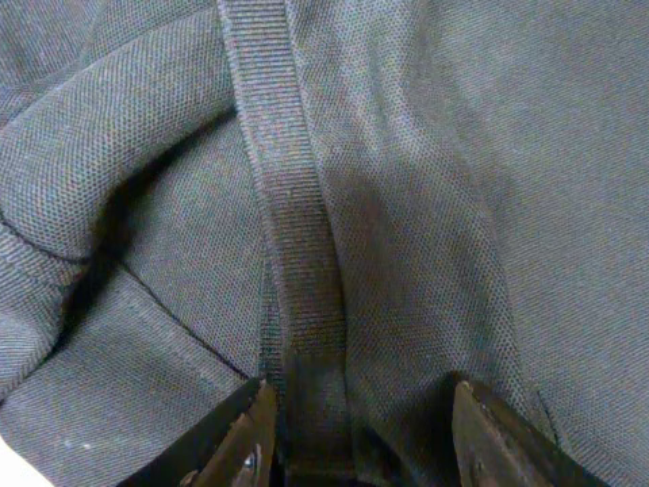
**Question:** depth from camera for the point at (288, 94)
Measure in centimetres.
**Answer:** 10.4 centimetres.

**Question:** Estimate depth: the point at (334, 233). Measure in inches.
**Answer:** 4.0 inches.

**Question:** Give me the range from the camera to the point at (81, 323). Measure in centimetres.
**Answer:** 12.8 centimetres.

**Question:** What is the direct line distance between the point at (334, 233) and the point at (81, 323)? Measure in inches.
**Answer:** 3.1 inches.

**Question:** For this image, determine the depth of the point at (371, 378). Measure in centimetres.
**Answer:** 10.0 centimetres.

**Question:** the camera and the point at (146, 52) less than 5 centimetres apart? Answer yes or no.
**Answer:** No.

